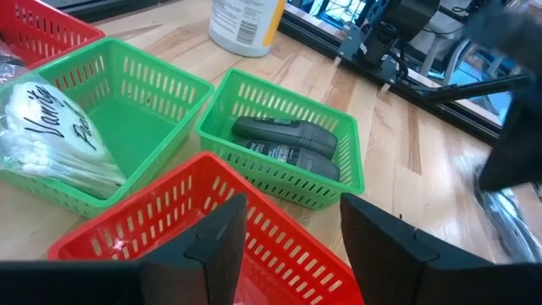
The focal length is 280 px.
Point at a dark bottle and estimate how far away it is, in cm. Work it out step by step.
Pixel: (294, 132)
Opposite edges: (237, 120), (336, 144)
Size in pixels = sqrt((336 - 237)**2 + (144 - 120)**2) = 102 px
True size ~ 10.8 cm
Depth = focal length * true size / size in pixels = 280 * 10.8 / 102 = 29.6 cm
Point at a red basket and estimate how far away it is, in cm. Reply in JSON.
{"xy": [294, 274], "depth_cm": 20.6}
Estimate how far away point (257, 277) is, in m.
0.212
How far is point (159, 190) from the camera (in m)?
0.178
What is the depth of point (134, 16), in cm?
40.4
